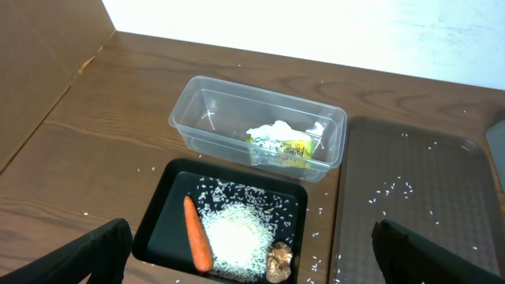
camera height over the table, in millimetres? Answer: approx. 484mm
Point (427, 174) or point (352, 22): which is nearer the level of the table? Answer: point (427, 174)
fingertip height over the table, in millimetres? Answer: approx. 385mm
